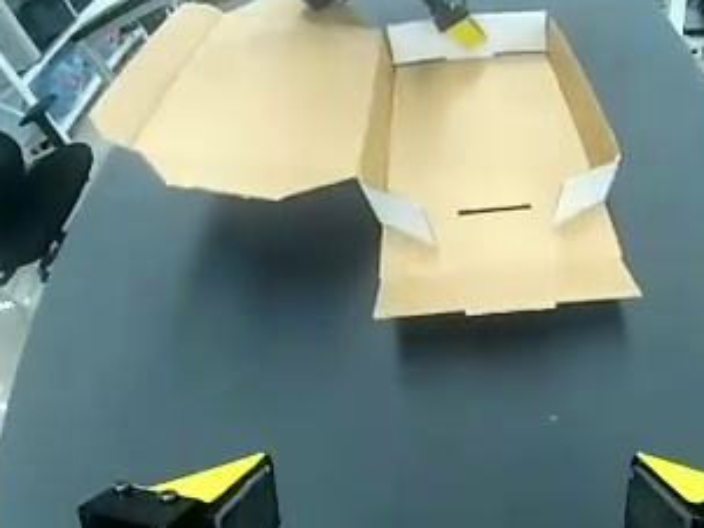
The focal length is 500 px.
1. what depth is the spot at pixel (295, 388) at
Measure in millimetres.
313 mm
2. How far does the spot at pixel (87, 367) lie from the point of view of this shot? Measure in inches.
16.0 in
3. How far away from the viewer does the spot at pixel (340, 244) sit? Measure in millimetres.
367 mm
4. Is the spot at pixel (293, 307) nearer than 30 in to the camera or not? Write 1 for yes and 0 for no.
1
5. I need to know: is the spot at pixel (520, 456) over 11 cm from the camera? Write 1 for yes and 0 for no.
1
